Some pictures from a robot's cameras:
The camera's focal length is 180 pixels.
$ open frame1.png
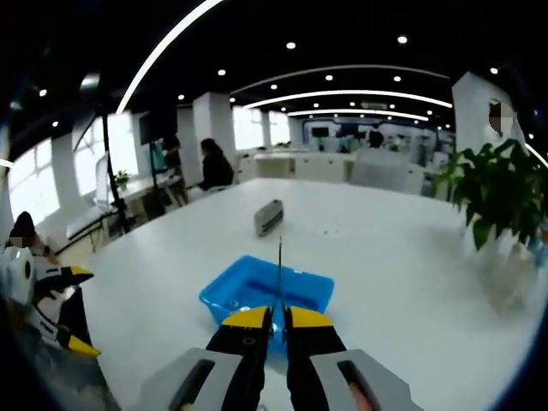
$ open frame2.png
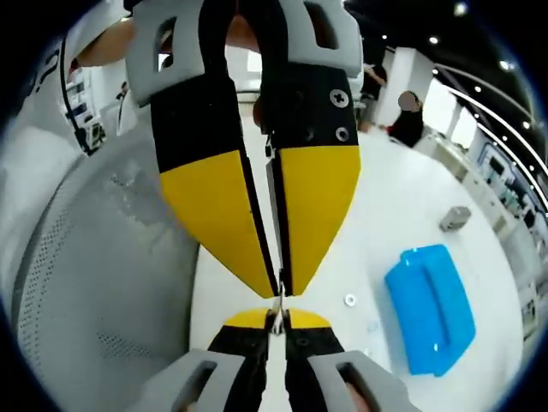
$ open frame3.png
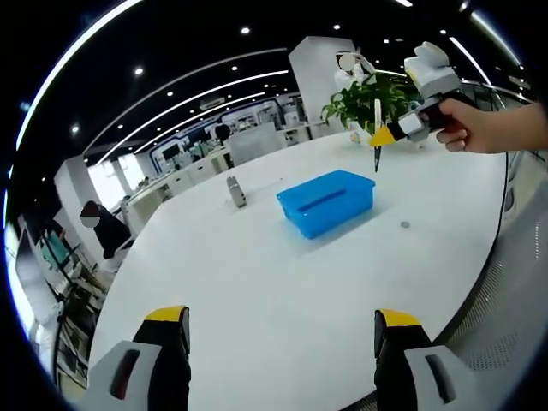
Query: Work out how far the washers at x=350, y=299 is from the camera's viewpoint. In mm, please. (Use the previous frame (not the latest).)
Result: Approximately 192mm.
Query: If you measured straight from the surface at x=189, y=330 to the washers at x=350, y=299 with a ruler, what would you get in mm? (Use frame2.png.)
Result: Estimated: 191mm.
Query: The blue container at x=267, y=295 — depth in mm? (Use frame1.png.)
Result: Around 296mm.
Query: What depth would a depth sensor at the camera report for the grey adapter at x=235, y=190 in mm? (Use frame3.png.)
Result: The grey adapter at x=235, y=190 sits about 480mm away.
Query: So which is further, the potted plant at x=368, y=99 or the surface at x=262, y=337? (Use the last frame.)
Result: the potted plant at x=368, y=99
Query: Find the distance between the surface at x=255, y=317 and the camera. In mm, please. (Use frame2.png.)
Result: I'd say 87mm.
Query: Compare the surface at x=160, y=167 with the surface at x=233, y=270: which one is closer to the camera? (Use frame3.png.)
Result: That's the surface at x=233, y=270.
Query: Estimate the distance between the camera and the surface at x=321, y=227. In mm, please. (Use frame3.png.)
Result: About 304mm from the camera.
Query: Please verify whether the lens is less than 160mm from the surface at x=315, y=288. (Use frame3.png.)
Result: No.
